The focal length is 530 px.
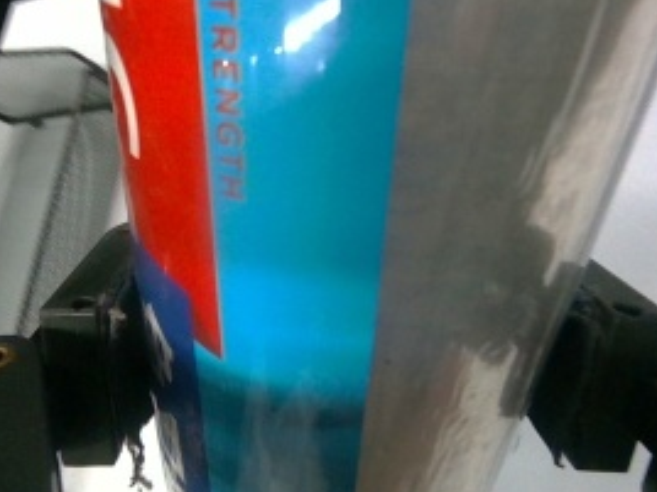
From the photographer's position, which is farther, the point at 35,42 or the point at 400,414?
the point at 35,42

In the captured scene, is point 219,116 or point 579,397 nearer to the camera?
point 219,116

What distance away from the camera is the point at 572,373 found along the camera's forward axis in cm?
7.7

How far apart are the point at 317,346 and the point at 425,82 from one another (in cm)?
2.9

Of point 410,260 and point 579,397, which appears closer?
point 410,260

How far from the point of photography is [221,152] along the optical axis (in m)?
0.05

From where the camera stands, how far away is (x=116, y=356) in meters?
0.07

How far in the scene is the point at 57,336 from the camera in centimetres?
6.5

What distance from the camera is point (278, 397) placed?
0.199 feet

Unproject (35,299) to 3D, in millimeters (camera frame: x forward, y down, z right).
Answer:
(301, 32, -174)

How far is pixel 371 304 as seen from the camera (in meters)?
0.06

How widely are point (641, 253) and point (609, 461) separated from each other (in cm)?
17.2

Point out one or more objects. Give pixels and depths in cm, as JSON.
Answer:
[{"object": "tube", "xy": [305, 182], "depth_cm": 4.8}]

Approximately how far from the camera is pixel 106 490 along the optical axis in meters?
0.31

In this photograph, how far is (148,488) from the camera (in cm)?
29.2

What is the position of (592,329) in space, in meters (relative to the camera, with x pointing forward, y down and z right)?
(0.074, 0.011, 0.034)

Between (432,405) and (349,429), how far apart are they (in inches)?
0.40

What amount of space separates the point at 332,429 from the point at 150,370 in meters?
0.03
